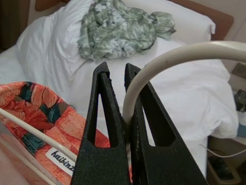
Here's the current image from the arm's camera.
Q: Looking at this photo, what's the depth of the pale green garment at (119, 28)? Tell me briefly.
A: The camera is separated from the pale green garment at (119, 28) by 0.98 metres.
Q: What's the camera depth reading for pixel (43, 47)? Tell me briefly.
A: The estimated depth of pixel (43, 47) from the camera is 1.14 metres.
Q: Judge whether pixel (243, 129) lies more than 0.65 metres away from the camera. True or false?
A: True.
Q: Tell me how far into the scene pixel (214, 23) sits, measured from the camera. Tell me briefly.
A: The distance from the camera to pixel (214, 23) is 1.52 metres.
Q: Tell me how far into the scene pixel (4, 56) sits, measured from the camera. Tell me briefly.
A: Pixel (4, 56) has a depth from the camera of 1.28 metres.
